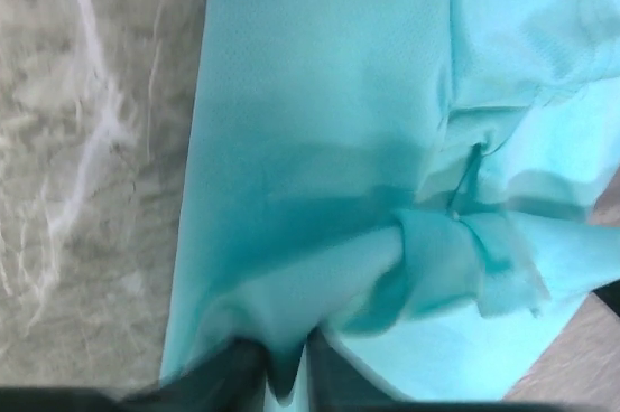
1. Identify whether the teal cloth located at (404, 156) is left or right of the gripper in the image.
Right
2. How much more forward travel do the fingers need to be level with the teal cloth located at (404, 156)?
~5.9 centimetres
